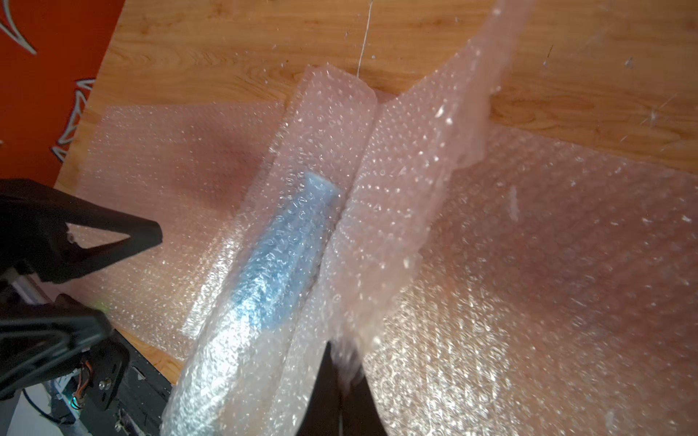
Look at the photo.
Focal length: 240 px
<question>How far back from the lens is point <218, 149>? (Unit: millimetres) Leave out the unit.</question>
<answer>320</answer>
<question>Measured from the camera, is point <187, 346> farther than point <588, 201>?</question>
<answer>yes</answer>
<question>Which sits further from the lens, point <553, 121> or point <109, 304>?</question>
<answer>point <109, 304></answer>
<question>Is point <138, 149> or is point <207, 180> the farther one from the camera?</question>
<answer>point <138, 149></answer>
